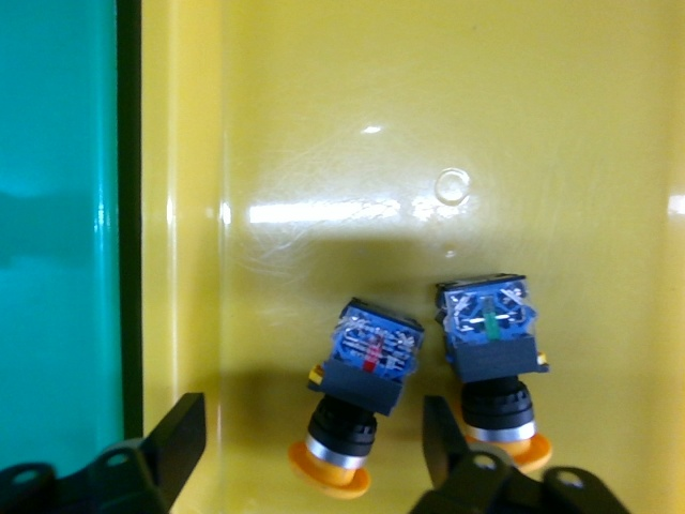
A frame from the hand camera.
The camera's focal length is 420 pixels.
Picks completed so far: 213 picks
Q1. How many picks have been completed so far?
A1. A total of 213 picks have been completed so far.

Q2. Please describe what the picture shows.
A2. The picture shows two push-button switches with blue bodies and orange caps lying in a yellow tray, with black gripper fingers at the bottom and a teal surface on the left.

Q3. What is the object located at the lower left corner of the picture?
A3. It is a black gripper finger.

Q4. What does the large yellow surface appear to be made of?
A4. Smooth, glossy plastic

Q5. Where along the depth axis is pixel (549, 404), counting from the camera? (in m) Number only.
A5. 0.195

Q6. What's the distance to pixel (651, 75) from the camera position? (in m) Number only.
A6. 0.184

